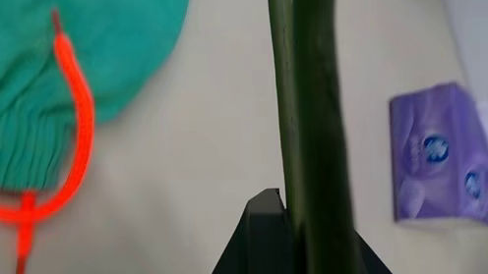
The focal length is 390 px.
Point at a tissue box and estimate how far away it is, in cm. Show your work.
Pixel: (441, 149)
Edges: (440, 85), (446, 217)
Span in pixels = √((446 − 440)² + (217 − 85)²) = 132 px
Physical span ≈ 11.8 cm
Distance from the camera = focal length × physical span ÷ span in pixels = 390 × 11.8 ÷ 132 = 34.9 cm
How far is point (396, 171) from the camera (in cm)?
35.8
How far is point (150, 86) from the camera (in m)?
0.172
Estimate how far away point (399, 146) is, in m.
0.359
